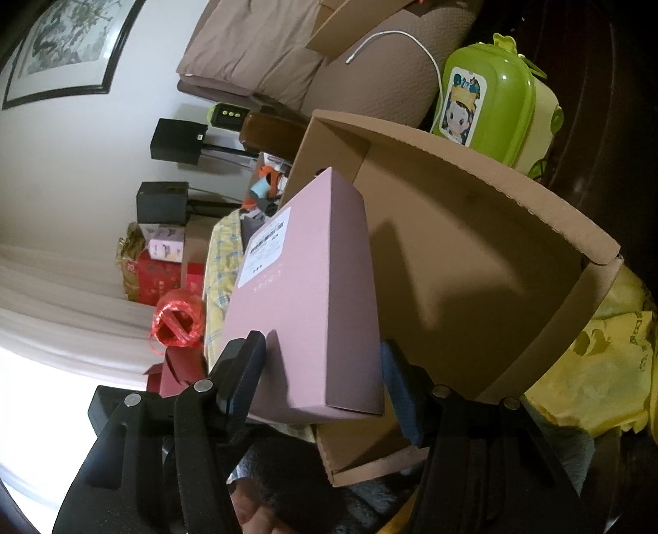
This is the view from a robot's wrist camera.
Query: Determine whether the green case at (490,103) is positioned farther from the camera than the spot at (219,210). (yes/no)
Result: no
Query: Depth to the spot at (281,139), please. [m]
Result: ~0.433 metres
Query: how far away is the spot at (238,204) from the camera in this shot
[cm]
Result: ~107.0 centimetres
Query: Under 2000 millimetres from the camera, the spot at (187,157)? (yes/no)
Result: yes
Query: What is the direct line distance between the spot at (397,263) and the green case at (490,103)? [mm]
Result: ~301 millimetres
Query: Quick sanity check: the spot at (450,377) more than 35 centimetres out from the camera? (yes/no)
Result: no
